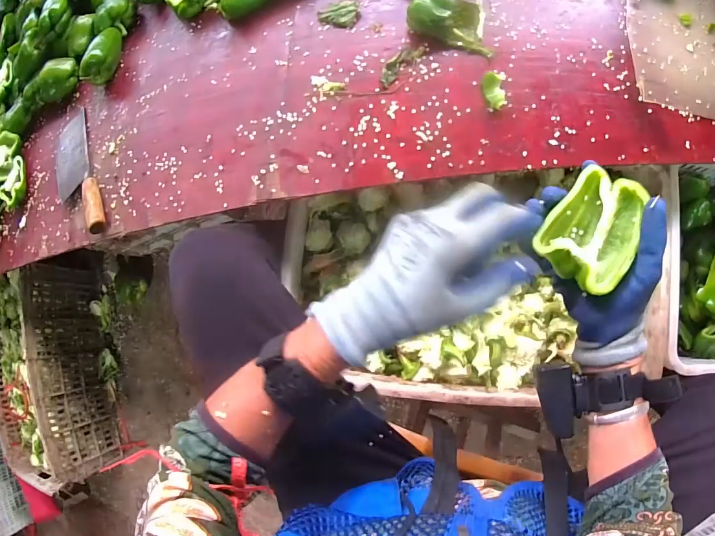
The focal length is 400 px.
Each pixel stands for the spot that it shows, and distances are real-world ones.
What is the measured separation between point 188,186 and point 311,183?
0.546ft

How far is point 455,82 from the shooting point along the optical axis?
412 millimetres

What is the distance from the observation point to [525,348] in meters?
0.47

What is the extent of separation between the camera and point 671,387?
0.22 meters

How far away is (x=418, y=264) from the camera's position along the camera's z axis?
0.23 m

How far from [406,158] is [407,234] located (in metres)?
0.19

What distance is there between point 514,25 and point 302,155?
1.001 feet

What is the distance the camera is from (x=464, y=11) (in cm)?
39.7

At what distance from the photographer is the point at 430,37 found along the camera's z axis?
413mm

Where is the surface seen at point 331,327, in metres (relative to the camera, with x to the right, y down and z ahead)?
(-0.018, 0.037, 0.255)

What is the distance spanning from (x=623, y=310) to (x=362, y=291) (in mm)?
203

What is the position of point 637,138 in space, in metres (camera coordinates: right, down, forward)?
(0.321, -0.160, 0.369)

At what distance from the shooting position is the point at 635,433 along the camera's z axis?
245mm

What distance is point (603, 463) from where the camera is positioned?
0.26 m

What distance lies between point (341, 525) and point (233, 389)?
5.43 inches

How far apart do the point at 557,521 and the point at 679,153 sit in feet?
1.50

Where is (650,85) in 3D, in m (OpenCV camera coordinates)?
(0.356, -0.244, 0.368)

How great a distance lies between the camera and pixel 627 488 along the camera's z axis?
8.92 inches
